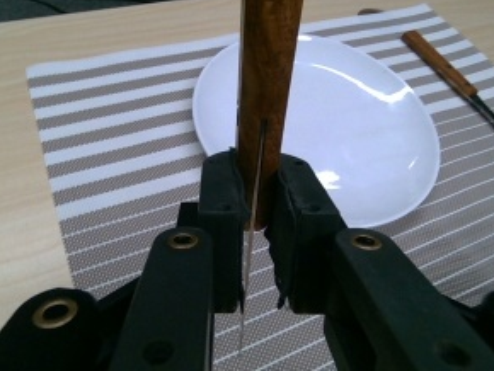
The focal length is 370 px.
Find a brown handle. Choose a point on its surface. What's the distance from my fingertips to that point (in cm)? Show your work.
Where the fingertips would meet: at (254, 191), depth: about 11.4 cm
Brown handle: at (413, 38), depth: about 39.1 cm
Ahead = object depth - fingertip depth = 39.1 - 11.4 = 27.7 cm
Right of the fingertips: about 19.2 cm
Down from the fingertips: about -14.5 cm
Distance = sqrt(ahead^2 + right^2 + down^2) = sqrt(27.7^2 + 19.2^2 + (-14.5)^2) = 36.7 cm
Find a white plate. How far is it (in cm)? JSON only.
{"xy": [360, 130], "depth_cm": 31.1}
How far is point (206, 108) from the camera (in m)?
0.292
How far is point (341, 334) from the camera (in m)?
0.071
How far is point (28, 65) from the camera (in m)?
0.312
